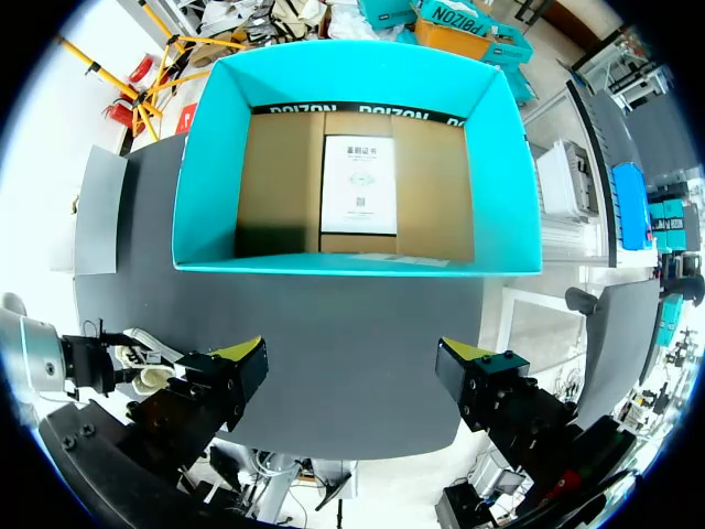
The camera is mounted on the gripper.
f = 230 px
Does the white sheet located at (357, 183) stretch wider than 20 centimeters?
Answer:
No
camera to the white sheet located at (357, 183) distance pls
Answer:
34.8 centimeters
